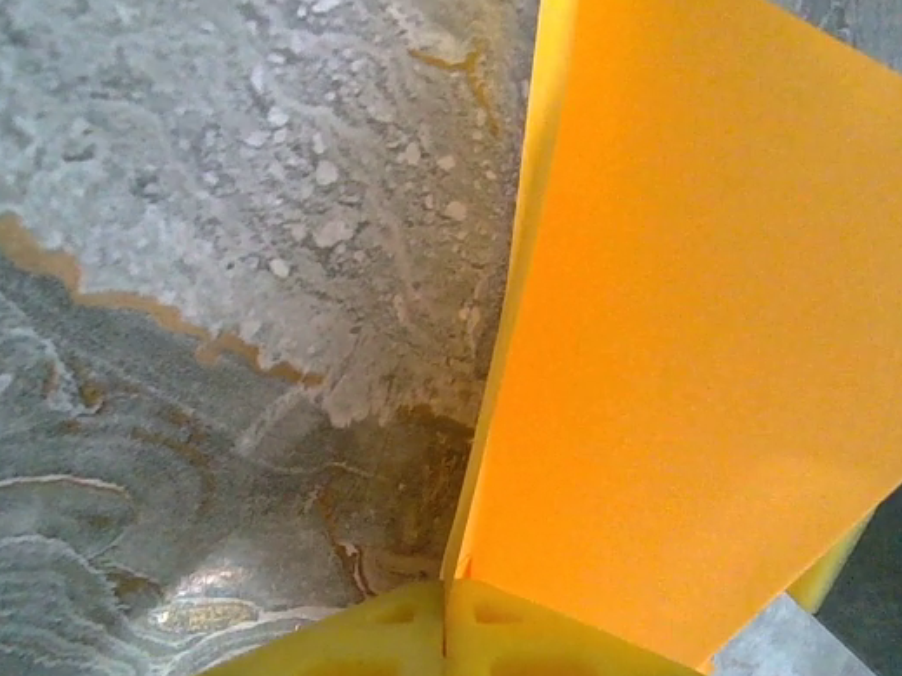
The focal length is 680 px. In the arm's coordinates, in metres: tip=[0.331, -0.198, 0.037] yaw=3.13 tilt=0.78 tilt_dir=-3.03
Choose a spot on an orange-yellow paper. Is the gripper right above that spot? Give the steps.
Orange-yellow paper: at (737, 344)
Going straight down, the gripper lands at: (339, 546)
Offset right in the picture ≈ 0.066 m
Offset up in the picture ≈ 0.025 m
Picture right, in the arm's axes = (cos(yaw), sin(yaw)) = (cos(3.13), sin(3.13)) = (-1.000, 0.012)
Picture up, in the arm's axes = (-sin(yaw), cos(yaw)) = (-0.012, -1.000)
Move = offset right × picture right + offset up × picture up = 0.066 × (-1.000, 0.012) + 0.025 × (-0.012, -1.000) = (-0.066, -0.024) m
New position = tip + move = (0.331, -0.198) + (-0.066, -0.024) = (0.265, -0.222) m
Distance to move = √((-0.066)² + (-0.024)²) = 0.070 m
Lined up (within 0.02 m)? 0.070 ≥ 0.02, so no
